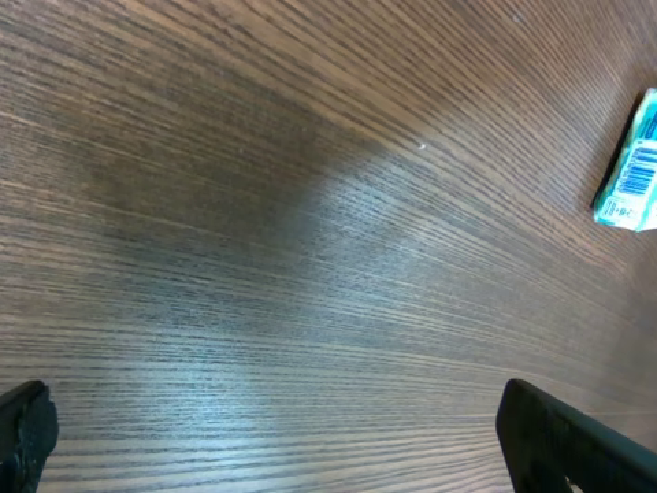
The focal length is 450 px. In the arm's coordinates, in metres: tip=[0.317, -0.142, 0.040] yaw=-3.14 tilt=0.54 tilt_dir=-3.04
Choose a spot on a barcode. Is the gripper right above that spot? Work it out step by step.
Barcode: pixel (646, 159)
Where the gripper would land: (184, 294)
Gap right in the image: about 0.254 m
Gap up in the image: about 0.021 m
Image right, in the arm's axes = (cos(yaw), sin(yaw)) = (cos(-3.14), sin(-3.14)) = (-1.000, -0.002)
Image up, in the arm's axes = (-sin(yaw), cos(yaw)) = (0.002, -1.000)
Move = gap right * image right + gap up * image up = 0.254 * (-1.000, -0.002) + 0.021 * (0.002, -1.000) = (-0.254, -0.022) m
New position = tip + move = (0.317, -0.142) + (-0.254, -0.022) = (0.063, -0.164) m
Length of the move = sqrt((-0.254)^2 + (-0.022)^2) = 0.255 m
Lined up (within 0.02 m)? 0.255 >= 0.02, so no
